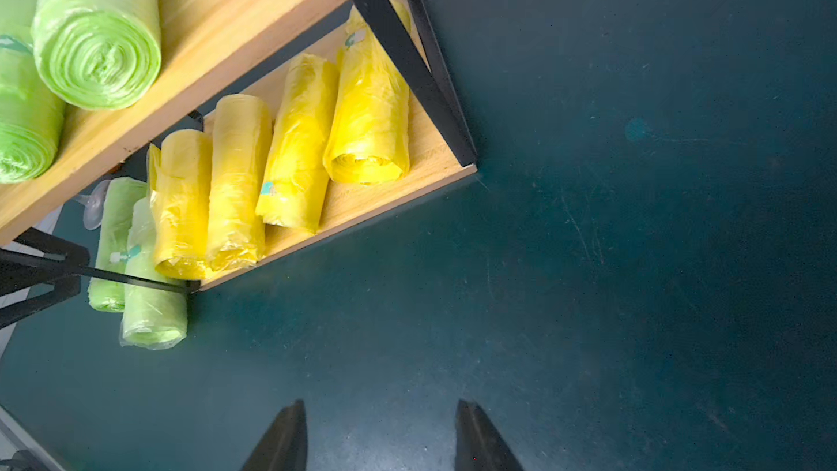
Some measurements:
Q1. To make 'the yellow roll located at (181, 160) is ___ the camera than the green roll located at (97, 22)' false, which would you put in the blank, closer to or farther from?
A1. closer to

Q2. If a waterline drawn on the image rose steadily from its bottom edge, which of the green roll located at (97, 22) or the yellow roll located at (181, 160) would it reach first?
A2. the yellow roll

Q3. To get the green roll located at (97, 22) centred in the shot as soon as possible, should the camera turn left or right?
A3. left

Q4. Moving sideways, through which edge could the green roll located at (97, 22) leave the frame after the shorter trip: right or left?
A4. left

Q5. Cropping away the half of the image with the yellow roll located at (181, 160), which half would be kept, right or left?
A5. right

